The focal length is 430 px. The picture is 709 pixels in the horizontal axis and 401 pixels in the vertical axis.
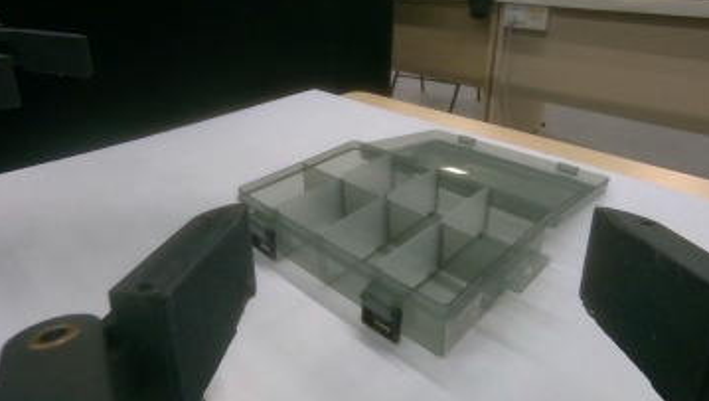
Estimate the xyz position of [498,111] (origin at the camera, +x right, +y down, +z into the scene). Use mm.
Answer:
(634, -390, 1847)

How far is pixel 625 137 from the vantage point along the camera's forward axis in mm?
2049

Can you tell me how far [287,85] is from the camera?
117.3 centimetres

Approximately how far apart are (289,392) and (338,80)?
1.22 m

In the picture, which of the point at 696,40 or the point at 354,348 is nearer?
the point at 354,348

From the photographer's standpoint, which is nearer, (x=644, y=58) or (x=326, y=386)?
(x=326, y=386)

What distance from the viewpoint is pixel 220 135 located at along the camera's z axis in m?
0.55

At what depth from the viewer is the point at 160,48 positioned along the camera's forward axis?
0.88 metres

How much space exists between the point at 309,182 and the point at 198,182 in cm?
13.3

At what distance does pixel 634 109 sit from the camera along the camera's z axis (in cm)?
141.8

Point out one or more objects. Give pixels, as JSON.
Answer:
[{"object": "box", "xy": [425, 228]}]

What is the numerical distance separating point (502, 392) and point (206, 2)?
37.92 inches

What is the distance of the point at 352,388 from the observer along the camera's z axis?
0.22 metres

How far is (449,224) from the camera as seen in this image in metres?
0.29

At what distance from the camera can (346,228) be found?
0.947 ft

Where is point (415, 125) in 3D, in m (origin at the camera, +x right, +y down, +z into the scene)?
(0.081, -0.098, 0.557)

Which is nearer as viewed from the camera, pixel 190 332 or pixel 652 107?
pixel 190 332

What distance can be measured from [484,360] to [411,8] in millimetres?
1958
